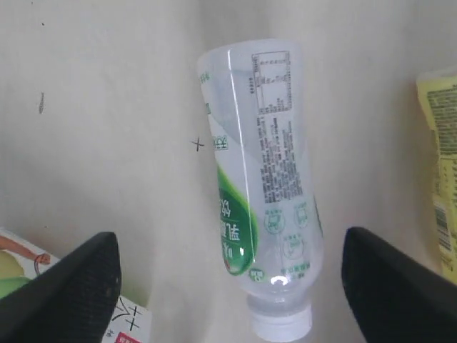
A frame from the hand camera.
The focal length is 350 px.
How far forward of the tool tip is the yellow bottle at (x=444, y=199), along the tool axis (mm)?
Answer: Estimated 117 mm.
How big is the sideways gap from the hand to the yellow bottle at (x=444, y=199), and which way (mm)?
Answer: Roughly 150 mm right for the yellow bottle at (x=444, y=199).
Do you know how far the fingertips are from the green-white bottle at (x=261, y=179) (mm)?
Answer: Approximately 72 mm.
